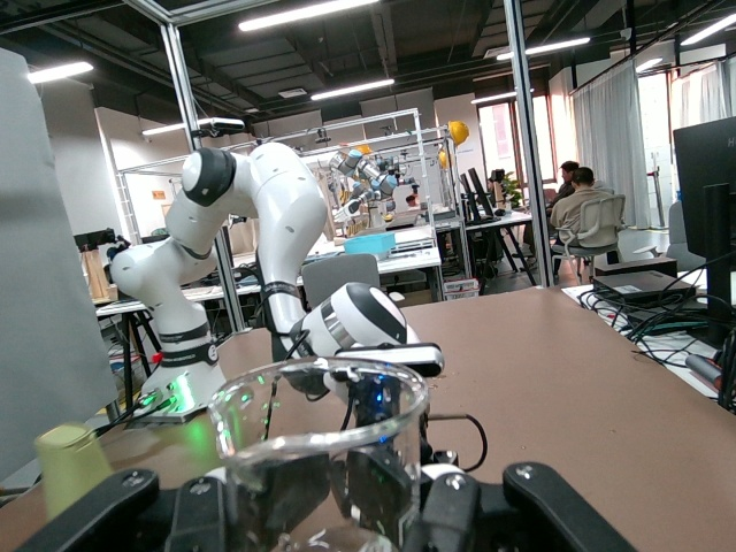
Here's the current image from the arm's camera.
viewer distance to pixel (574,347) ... 101.4 cm
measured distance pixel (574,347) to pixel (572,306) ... 32.7 cm
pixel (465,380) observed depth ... 95.0 cm
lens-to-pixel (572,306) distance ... 130.5 cm
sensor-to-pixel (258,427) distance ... 14.3 cm
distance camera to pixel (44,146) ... 168.5 cm
